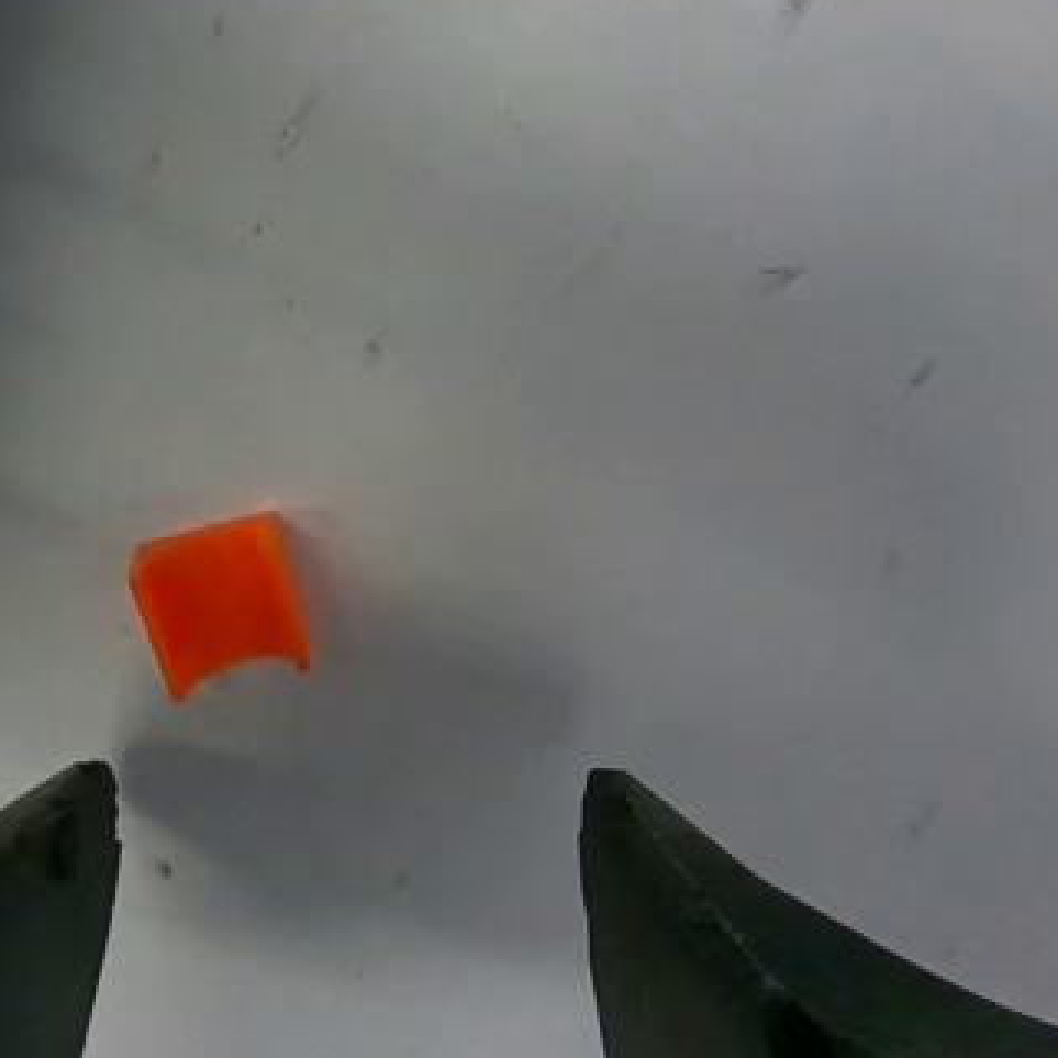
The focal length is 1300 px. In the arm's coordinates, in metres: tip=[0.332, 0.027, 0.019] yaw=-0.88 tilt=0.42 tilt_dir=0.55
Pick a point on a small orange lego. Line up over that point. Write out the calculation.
Small orange lego: pixel (222, 601)
Where the gripper would land: (340, 760)
Gap right in the image ≈ -0.013 m
Gap up in the image ≈ 0.024 m
Image right, in the arm's axes = (cos(yaw), sin(yaw)) = (cos(-0.88), sin(-0.88)) = (0.637, -0.771)
Image up, in the arm's axes = (-sin(yaw), cos(yaw)) = (0.771, 0.637)
Move = gap right × image right + gap up × image up = -0.013 × (0.637, -0.771) + 0.024 × (0.771, 0.637) = (0.010, 0.025) m
Goal = tip + move = (0.332, 0.027) + (0.010, 0.025) = (0.342, 0.052) m
Length of the move = √(0.010² + 0.025²) = 0.027 m
Lined up before moving (within 0.02 m)? 0.027 ≥ 0.02, so no
